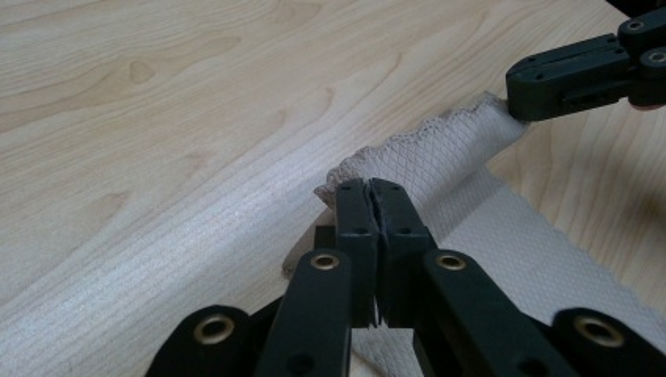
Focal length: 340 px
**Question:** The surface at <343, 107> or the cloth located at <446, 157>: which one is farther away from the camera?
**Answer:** The surface at <343, 107> is the farther one.

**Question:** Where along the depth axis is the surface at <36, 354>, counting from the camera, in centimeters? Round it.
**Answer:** It's roughly 11 centimeters from the lens.

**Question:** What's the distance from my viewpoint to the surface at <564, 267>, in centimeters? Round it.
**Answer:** Somewhere near 17 centimeters.

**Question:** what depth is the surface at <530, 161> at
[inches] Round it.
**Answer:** Close to 8 inches.

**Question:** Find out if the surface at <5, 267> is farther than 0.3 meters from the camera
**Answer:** No.

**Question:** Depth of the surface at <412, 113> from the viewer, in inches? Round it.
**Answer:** It's roughly 8 inches from the lens.

